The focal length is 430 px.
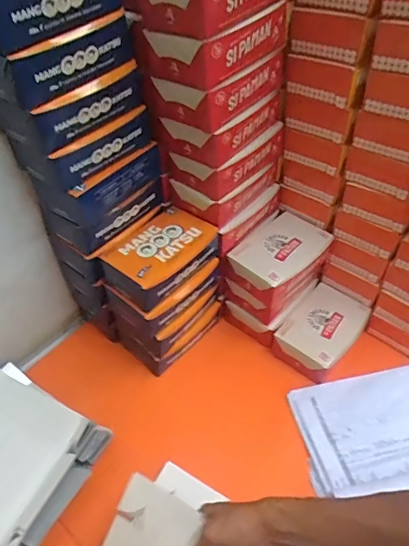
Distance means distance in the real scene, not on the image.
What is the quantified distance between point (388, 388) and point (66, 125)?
69.0 cm

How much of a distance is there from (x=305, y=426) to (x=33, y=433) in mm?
461

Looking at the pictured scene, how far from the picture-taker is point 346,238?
80.6cm

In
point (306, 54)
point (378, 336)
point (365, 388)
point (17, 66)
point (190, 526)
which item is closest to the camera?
point (17, 66)

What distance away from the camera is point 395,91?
59.5 cm

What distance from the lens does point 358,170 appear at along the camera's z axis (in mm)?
713

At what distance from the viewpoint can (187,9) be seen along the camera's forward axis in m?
0.471

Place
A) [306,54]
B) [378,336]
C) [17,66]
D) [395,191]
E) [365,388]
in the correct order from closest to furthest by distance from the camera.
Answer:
[17,66] < [306,54] < [395,191] < [365,388] < [378,336]

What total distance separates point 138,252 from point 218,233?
145mm

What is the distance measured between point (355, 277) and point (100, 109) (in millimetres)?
570

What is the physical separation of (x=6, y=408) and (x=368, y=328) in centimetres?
69.8

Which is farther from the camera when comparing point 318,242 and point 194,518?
point 318,242

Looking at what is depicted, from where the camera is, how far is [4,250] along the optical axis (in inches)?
27.74

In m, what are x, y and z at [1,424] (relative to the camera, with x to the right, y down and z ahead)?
(-0.341, 0.253, 0.719)

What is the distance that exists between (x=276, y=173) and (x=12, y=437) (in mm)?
655

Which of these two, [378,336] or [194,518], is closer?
[194,518]

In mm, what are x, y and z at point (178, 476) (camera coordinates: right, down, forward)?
(-41, 313, 672)

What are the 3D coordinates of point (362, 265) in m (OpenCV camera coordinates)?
(0.302, -0.017, 0.818)

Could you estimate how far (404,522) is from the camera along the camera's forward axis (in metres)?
0.423

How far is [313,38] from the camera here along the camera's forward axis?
1.971 ft

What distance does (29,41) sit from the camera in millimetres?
442

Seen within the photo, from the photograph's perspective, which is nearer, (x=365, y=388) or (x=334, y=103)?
(x=334, y=103)

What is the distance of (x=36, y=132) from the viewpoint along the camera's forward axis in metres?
0.512
